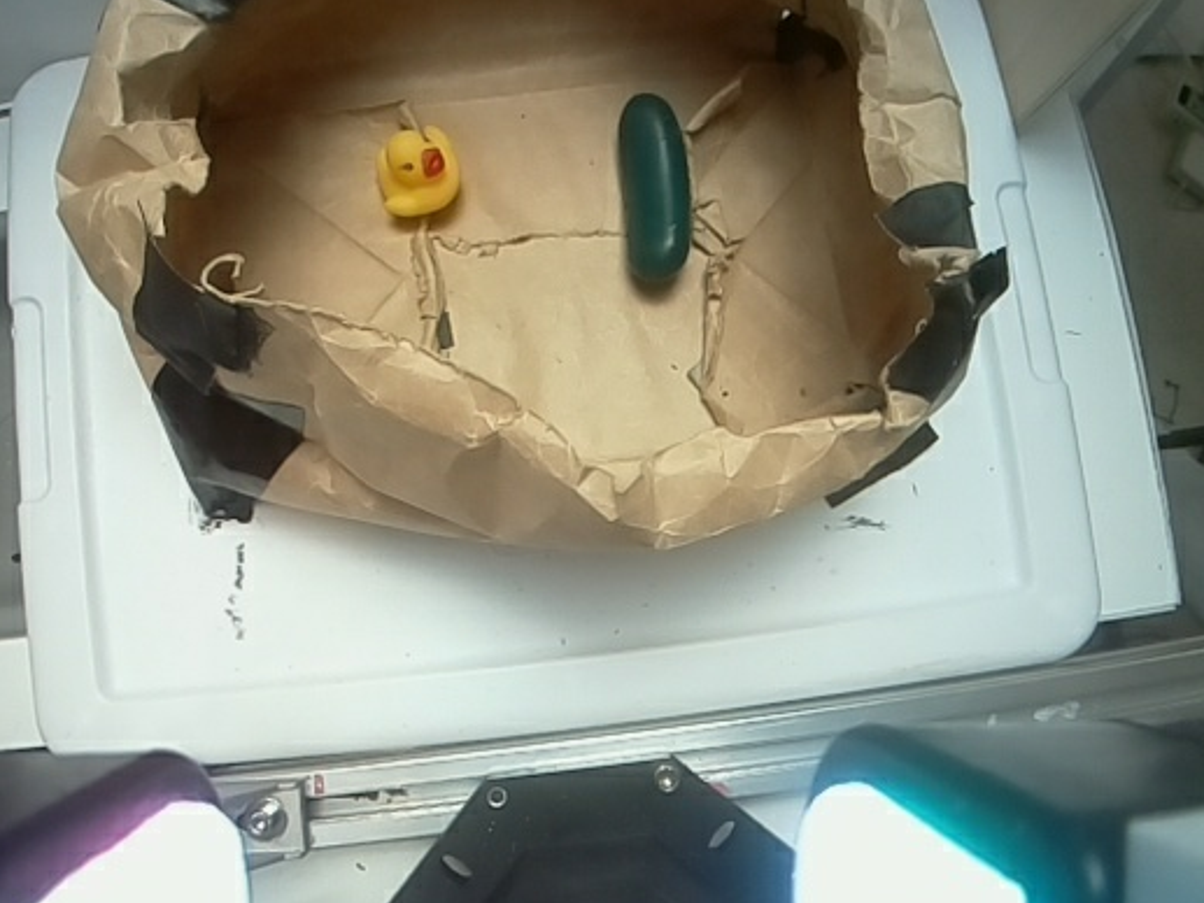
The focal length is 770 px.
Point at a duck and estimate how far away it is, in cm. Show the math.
Location: (420, 171)
Opposite edges: (419, 129), (419, 219)
Size in the image = 219 - 129 = 90 px
True size ≈ 3.3 cm
Depth = focal length * true size / size in the image = 770 * 3.3 / 90 = 28.2 cm
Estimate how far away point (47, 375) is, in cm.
30.8
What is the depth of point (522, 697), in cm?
28.9
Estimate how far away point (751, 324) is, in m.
0.292
